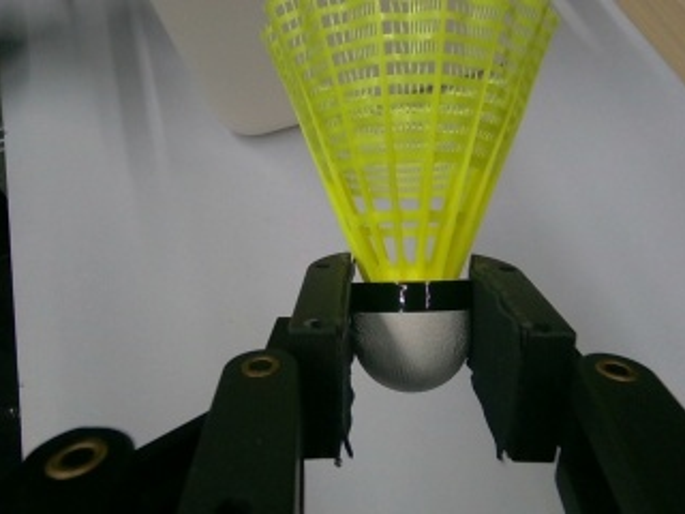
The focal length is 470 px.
Find the distance between point (557, 232) and the camera. [centimeters] No need to be exact. Don't use digits.

Thirty centimetres.

Find the distance between point (394, 363) and the camera. [centimeters] No need to be exact. Don't use digits.

Nine centimetres.

Find the distance between point (493, 335) and the camera. [centimeters] No need to be exact. Don't use digits.

Eight centimetres.

